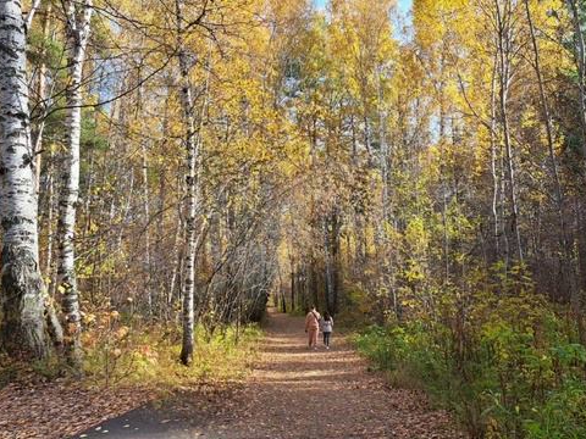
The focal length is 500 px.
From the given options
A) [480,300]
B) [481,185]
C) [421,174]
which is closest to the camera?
[480,300]

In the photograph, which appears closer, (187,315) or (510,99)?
(187,315)

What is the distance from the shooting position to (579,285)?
12.6 metres

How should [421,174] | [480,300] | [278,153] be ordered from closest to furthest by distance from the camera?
[480,300], [278,153], [421,174]

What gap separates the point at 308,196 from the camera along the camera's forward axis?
15407mm

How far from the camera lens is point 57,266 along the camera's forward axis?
8197mm

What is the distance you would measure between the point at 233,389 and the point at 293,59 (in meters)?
15.1

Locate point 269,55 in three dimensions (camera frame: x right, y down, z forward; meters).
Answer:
(-0.70, -4.86, 14.92)

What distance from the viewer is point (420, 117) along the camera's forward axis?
1985cm

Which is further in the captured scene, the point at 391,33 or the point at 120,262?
the point at 391,33

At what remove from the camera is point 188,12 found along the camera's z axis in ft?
32.9

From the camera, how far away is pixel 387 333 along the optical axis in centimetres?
1496

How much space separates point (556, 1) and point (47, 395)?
1279cm

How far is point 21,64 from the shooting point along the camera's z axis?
5.67 metres

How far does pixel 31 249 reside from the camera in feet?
20.2

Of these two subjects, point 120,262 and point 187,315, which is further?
point 120,262

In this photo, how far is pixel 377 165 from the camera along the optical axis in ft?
69.3

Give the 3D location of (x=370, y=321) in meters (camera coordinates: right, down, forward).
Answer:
(2.96, 3.88, 19.12)

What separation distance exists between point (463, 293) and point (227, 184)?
18.8ft

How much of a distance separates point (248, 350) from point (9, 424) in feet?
32.4

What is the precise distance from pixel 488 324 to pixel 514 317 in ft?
1.72

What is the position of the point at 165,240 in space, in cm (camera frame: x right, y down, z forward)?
(-368, 62, 1464)

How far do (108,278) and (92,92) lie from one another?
23.4 feet
